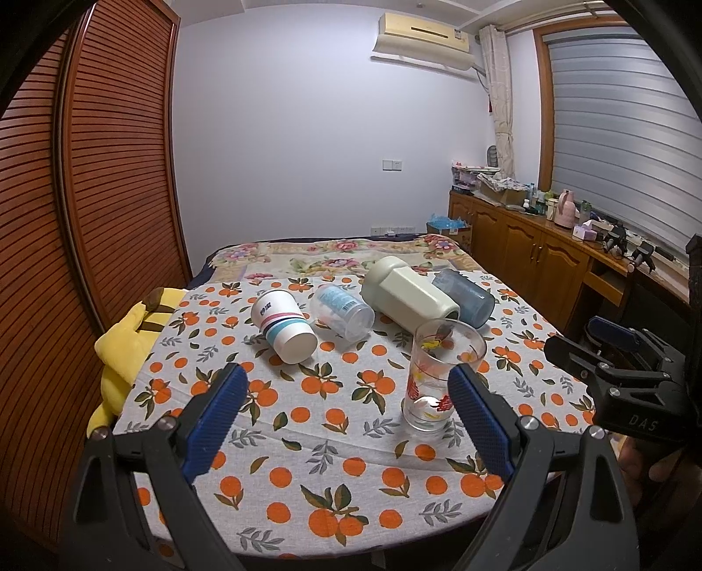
distance from the striped paper cup at (285,327) to the spot at pixel (408,519):
9.7 inches.
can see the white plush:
False.
depth of the yellow plush:
15.8 inches.
the blue-grey tumbler camera range:
15.4 inches.
the spot at pixel (493,482) depth (from camera):
7.1 inches.
